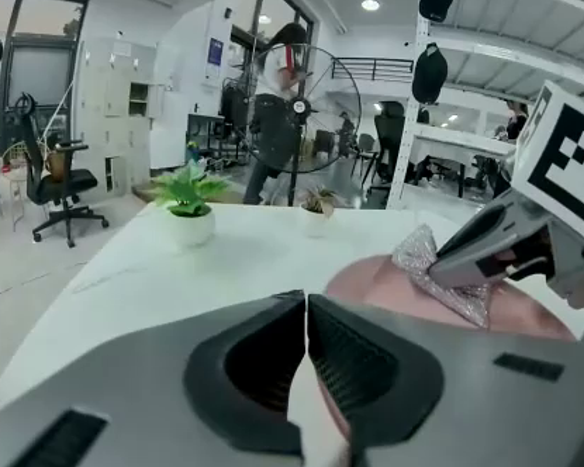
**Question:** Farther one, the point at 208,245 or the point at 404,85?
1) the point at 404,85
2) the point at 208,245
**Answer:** 1

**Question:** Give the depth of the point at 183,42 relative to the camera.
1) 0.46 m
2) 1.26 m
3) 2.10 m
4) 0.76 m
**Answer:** 3

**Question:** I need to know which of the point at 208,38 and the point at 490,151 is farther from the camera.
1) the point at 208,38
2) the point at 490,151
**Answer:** 1

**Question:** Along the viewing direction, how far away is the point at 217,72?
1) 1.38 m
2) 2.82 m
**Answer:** 2

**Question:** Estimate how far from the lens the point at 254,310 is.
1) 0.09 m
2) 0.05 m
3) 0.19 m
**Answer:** 1

